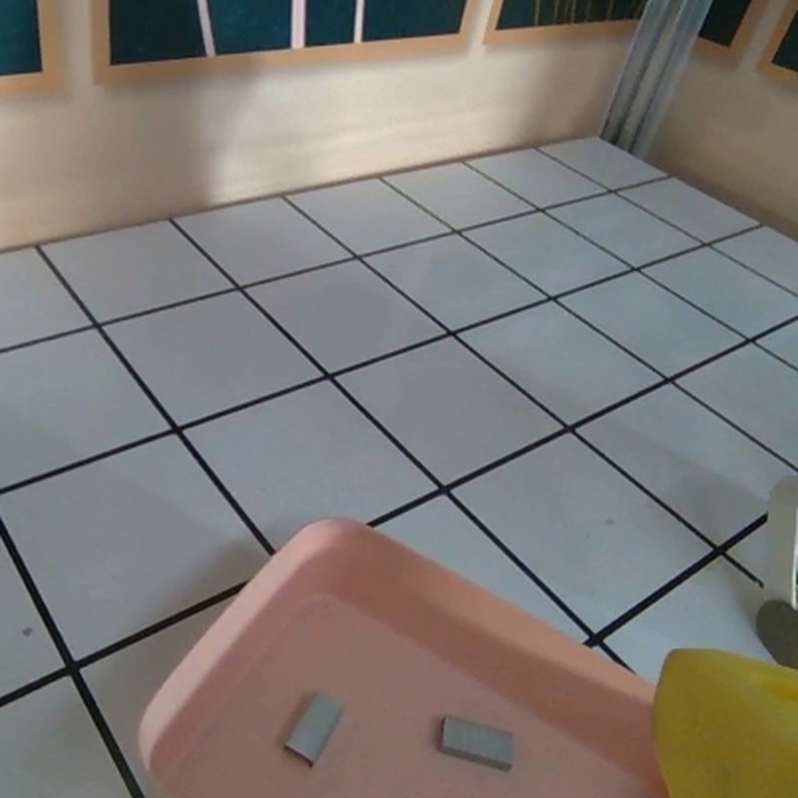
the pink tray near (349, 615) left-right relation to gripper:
Right.
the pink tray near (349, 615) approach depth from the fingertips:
0.191 m.
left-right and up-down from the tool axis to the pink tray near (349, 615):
0.022 m right, 0.159 m down.
